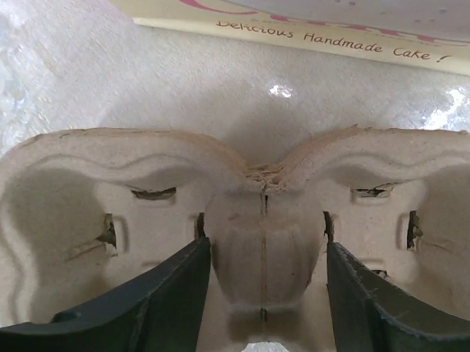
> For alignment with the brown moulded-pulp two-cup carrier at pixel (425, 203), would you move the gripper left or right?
right
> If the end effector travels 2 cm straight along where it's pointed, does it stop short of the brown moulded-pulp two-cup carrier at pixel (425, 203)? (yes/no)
yes
